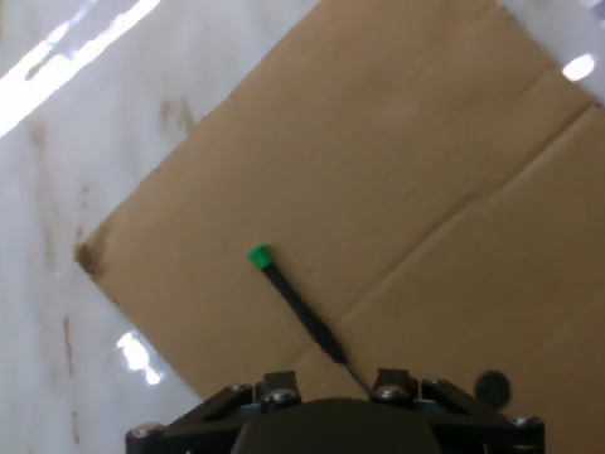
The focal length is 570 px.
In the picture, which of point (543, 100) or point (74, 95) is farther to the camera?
point (74, 95)

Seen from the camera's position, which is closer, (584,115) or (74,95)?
(584,115)

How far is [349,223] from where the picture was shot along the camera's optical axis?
33.3 centimetres

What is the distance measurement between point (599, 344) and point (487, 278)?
0.072m

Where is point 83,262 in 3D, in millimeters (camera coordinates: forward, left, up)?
(364, 134, -22)

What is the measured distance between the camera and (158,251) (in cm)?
35.4

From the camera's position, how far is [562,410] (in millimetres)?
315

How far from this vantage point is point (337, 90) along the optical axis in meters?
0.330

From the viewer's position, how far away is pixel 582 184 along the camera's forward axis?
0.309 metres

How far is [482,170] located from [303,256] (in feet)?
0.378

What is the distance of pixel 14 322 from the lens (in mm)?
379

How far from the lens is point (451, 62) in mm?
318

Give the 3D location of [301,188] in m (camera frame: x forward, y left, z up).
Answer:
(0.336, 0.000, 0.023)

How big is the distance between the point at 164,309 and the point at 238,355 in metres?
0.053

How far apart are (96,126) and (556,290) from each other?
0.958 feet

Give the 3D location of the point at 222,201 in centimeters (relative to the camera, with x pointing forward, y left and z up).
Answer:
(34.5, 4.8, 1.6)

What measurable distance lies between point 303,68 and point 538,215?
159 millimetres

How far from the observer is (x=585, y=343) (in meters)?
0.311

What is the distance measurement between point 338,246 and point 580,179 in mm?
142

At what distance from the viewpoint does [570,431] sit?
0.315 meters
